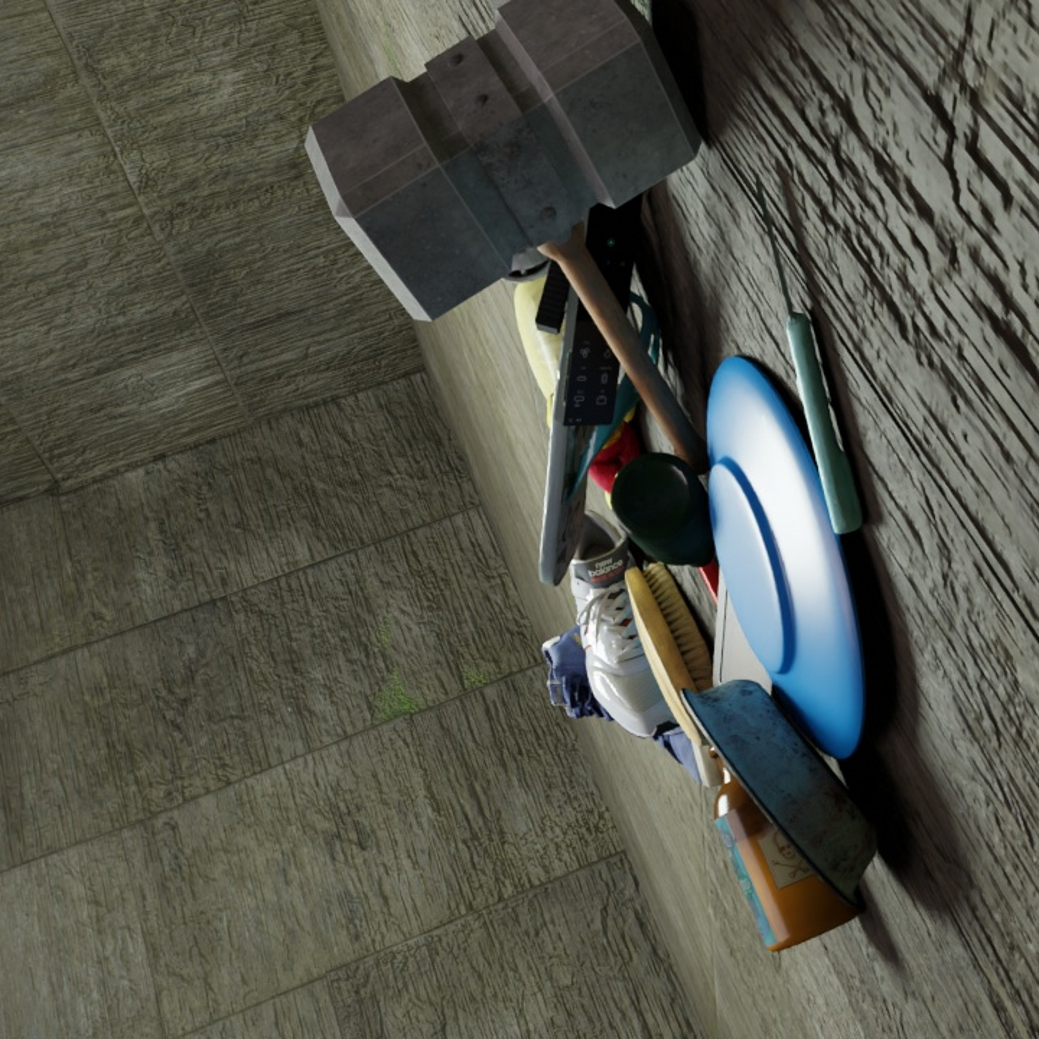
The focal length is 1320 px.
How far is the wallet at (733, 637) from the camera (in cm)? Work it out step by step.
Edge pixels: (720, 572), (770, 693)
Actual size parallel to the image plane ≈ 8.5 cm
Size in pixels = √((770 - 720)² + (693 - 572)²) = 131 px
Distance = focal length × actual size / size in pixels = 1320 × 8.5 / 131 = 85.6 cm
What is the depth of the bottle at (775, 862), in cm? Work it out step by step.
Edge pixels: (723, 769), (859, 913)
Actual size parallel to the image plane ≈ 13.7 cm
Size in pixels = √((859 - 723)² + (913 - 769)²) = 198 px
Distance = focal length × actual size / size in pixels = 1320 × 13.7 / 198 = 91.3 cm
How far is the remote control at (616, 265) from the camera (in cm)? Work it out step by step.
Edge pixels: (611, 207), (582, 426)
Actual size parallel to the image plane ≈ 13.0 cm
Size in pixels = √((611 - 582)² + (426 - 207)²) = 221 px
Distance = focal length × actual size / size in pixels = 1320 × 13.0 / 221 = 77.6 cm
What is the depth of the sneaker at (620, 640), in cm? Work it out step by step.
Edge pixels: (586, 514), (643, 737)
Actual size parallel to the image plane ≈ 21.1 cm
Size in pixels = √((643 - 586)² + (737 - 514)²) = 230 px
Distance = focal length × actual size / size in pixels = 1320 × 21.1 / 230 = 121.1 cm
